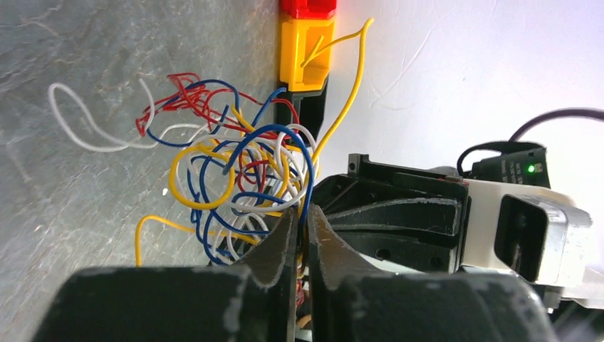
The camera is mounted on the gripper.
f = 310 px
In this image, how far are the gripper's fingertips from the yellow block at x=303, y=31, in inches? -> about 17.4 inches
